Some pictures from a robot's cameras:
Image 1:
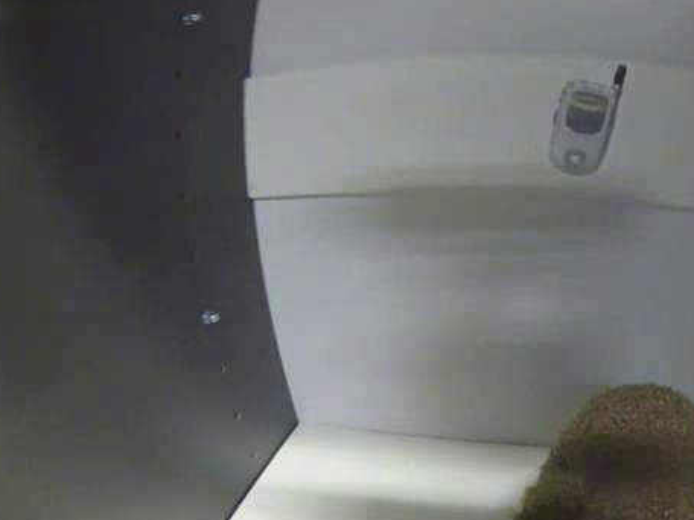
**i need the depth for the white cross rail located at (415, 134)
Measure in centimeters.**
21.5

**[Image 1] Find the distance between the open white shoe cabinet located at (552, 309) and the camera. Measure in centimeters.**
21.6

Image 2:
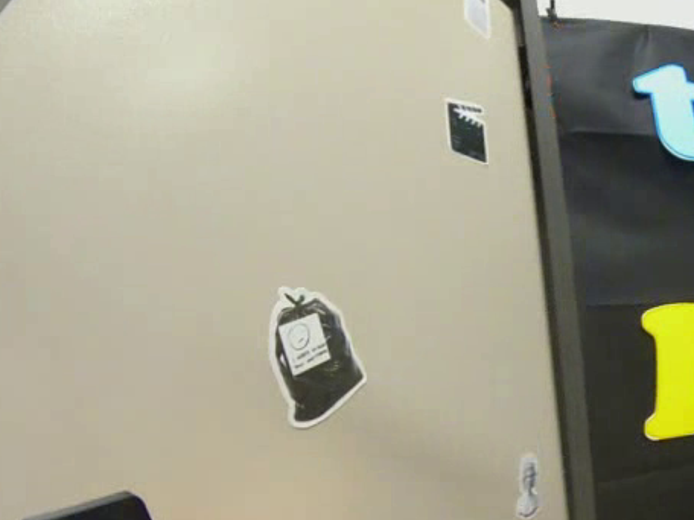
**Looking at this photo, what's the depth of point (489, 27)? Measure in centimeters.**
34.1

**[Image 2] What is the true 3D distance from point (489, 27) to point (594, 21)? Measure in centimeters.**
88.7

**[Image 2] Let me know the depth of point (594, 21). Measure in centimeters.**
96.6

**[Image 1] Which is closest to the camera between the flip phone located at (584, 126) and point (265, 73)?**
flip phone located at (584, 126)

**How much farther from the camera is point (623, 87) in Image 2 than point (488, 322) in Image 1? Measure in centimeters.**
67.4

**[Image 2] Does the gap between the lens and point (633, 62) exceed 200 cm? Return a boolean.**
false

